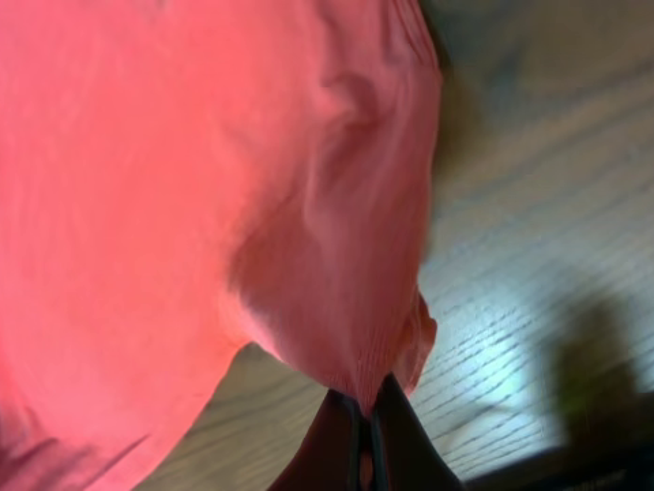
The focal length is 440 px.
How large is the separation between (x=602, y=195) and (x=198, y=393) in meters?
0.30

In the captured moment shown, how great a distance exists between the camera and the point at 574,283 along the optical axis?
0.22m

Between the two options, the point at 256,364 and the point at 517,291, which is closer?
the point at 517,291

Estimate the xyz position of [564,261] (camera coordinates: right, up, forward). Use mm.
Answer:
(122, -8, 217)

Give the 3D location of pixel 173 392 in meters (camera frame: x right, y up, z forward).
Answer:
(-0.118, -0.114, 0.353)

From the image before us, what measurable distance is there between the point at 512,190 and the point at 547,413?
0.13 meters

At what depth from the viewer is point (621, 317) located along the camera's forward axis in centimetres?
21.0

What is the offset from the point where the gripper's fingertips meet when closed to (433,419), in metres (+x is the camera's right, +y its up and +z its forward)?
(0.059, -0.073, 0.173)

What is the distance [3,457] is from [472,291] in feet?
1.53

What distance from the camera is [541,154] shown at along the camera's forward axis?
0.21 meters

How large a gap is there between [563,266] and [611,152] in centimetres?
6.0

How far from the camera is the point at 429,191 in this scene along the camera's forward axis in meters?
0.24

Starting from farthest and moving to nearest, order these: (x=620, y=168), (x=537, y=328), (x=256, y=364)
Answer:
(x=256, y=364), (x=537, y=328), (x=620, y=168)

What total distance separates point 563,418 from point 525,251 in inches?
3.79

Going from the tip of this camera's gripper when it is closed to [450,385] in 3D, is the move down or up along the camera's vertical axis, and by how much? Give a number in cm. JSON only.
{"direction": "down", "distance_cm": 4.9}

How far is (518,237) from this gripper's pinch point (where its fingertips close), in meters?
0.17

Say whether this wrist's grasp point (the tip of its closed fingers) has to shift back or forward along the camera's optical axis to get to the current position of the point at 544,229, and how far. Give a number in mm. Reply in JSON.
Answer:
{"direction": "forward", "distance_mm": 124}

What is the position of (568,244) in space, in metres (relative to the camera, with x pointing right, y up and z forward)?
(0.123, 0.000, 0.215)

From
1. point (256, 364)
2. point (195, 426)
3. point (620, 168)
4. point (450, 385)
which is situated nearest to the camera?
point (620, 168)

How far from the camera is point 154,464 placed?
1.269ft

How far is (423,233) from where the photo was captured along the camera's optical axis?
0.781 feet

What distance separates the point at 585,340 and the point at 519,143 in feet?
0.35

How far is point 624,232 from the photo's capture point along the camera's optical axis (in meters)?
0.20

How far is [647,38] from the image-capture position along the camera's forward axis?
183 mm

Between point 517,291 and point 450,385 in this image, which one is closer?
point 517,291

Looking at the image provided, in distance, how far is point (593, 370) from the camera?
8.73 inches

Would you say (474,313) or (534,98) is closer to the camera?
(534,98)
